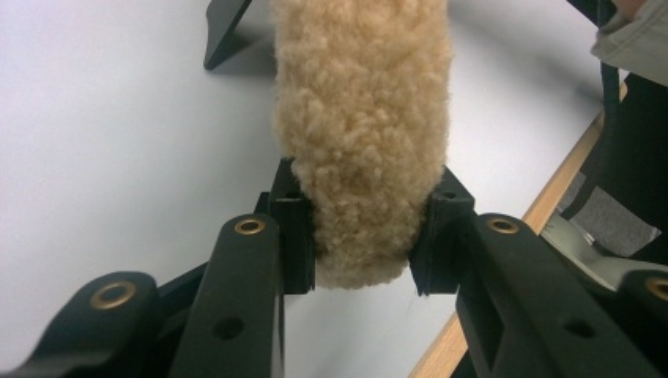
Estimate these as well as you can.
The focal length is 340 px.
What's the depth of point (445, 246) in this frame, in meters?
Point (445, 246) lies at roughly 0.086 meters from the camera.

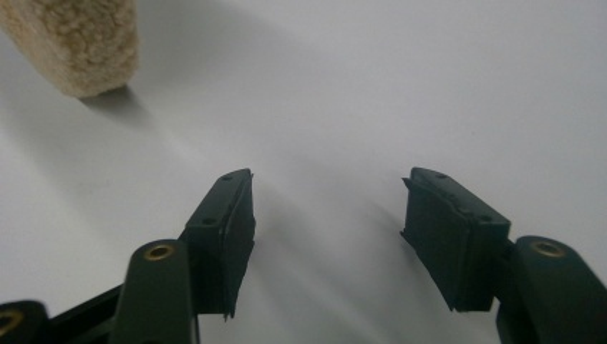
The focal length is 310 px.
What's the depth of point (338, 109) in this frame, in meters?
Point (338, 109) lies at roughly 0.148 meters from the camera.

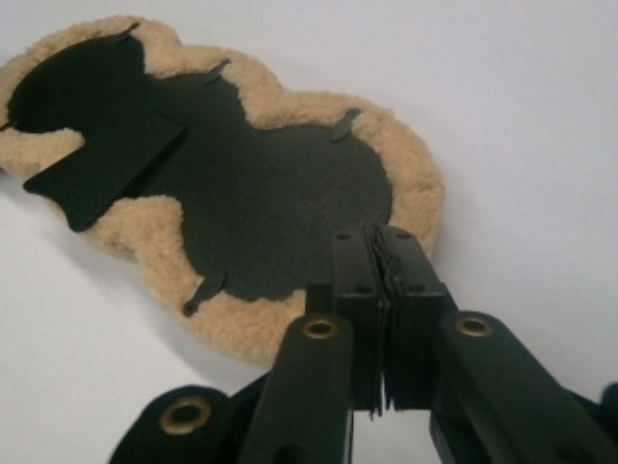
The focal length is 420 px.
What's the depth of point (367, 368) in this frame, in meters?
Point (367, 368) lies at roughly 0.080 meters from the camera.

